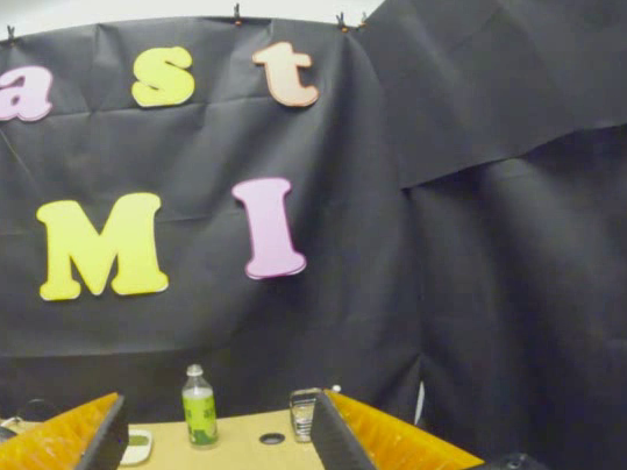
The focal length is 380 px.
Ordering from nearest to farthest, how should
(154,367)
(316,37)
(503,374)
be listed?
(503,374) → (154,367) → (316,37)

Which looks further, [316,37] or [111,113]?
[316,37]

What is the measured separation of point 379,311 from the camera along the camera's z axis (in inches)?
43.01

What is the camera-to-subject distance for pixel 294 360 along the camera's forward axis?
1015 mm

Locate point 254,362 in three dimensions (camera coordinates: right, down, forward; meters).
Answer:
(-0.152, 0.401, 0.977)

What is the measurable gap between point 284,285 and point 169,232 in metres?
0.363

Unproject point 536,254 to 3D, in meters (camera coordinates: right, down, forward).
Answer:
(0.503, 0.037, 0.723)

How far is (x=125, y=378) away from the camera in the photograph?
85.1 centimetres

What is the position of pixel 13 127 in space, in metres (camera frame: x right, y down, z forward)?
(-0.881, -0.405, 0.830)

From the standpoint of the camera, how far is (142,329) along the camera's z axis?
89.4 centimetres

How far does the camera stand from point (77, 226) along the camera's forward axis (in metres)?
0.879

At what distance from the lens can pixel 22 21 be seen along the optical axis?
2.993ft

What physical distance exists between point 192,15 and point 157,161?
0.707 m

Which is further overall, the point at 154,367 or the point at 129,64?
the point at 129,64

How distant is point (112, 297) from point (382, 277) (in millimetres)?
776

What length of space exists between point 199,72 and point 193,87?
77 mm

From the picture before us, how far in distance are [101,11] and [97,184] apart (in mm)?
870

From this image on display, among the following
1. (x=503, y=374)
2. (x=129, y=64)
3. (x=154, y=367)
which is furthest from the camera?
(x=129, y=64)

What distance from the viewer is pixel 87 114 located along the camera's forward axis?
94.0 cm

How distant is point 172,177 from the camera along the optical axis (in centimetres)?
99.6

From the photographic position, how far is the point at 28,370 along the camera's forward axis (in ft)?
2.448

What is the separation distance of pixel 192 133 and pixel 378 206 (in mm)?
613
